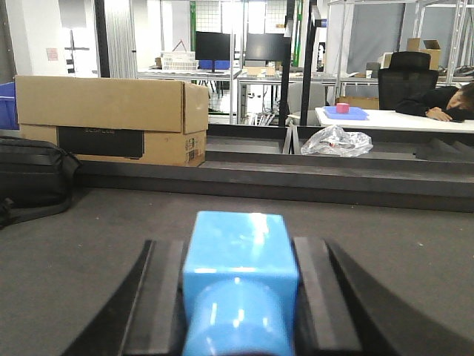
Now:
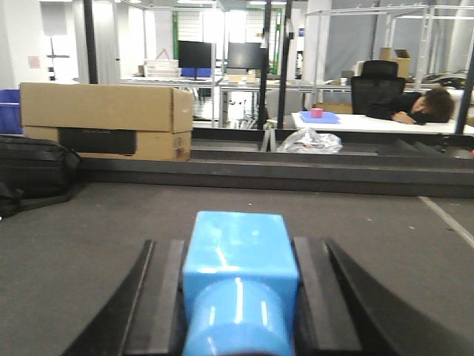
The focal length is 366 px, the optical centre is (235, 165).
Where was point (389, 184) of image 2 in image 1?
[439, 197]
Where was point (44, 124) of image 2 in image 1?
[42, 122]
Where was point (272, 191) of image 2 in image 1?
[298, 203]
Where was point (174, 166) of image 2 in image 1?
[186, 172]
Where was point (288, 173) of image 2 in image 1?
[317, 182]
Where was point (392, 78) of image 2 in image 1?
[423, 71]
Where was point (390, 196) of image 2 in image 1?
[439, 211]
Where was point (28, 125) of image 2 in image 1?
[24, 124]
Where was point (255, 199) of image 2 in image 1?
[279, 212]
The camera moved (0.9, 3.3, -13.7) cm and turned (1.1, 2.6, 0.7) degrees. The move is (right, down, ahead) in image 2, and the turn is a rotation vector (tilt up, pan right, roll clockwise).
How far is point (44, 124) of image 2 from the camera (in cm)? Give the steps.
Match in image 1: (42, 122)
Lens distortion: small
Without the rotation = (42, 122) rotated by (-1.1, -2.6, -0.7) degrees = (20, 131)
Shift in x = 20 − 44 = -24 px
Pixels from centre = 20 − 235 = -215 px
Depth = (focal length × move right − pixels from centre × move ahead) / shift = (366 × 0.9 − (-215) × (-13.7)) / (-24) = (329.4 − 2945.5) / (-24) = -2616.1 / (-24) = 109.0 cm
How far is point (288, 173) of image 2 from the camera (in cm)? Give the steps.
Match in image 1: (317, 182)
Lens distortion: small
Without the rotation = (317, 182) rotated by (-1.1, -2.6, -0.7) degrees = (300, 188)
Shift in y = 188 − 173 = 15 px
Pixels from centre = 188 − 165 = 23 px
Depth = (focal length × move down − pixels from centre × move ahead) / shift = (366 × 3.3 − 23 × (-13.7)) / 15 = (1207.8 − (-315.1)) / 15 = 1522.9 / 15 = 101.5 cm
